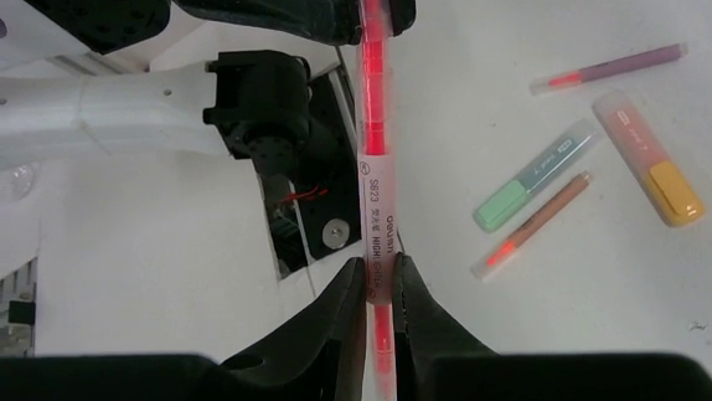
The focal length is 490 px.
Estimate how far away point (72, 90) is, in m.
0.370
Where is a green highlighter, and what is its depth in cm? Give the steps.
Pixel: (579, 137)
Edges: (479, 225), (593, 126)
Apparent size = sqrt((593 - 479)^2 + (225 - 126)^2) = 151 px
True size: about 12.0 cm
Distance = focal length * true size / apparent size = 490 * 12.0 / 151 = 38.9 cm
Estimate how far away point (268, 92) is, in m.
0.377
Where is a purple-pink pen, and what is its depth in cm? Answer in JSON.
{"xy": [667, 54], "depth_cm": 38.3}
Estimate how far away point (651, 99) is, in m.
0.383
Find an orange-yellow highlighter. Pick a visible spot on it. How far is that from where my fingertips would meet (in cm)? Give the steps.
Where the fingertips would meet: pixel (382, 266), depth: about 14.9 cm
Orange-yellow highlighter: pixel (663, 180), depth: about 34.7 cm
Forward = object depth - fingertip depth = 34.7 - 14.9 = 19.8 cm
Right of the fingertips: about 19.3 cm
Down from the fingertips: about -3.5 cm
Straight-line distance = sqrt(forward^2 + right^2 + down^2) = sqrt(19.8^2 + 19.3^2 + (-3.5)^2) = 27.9 cm
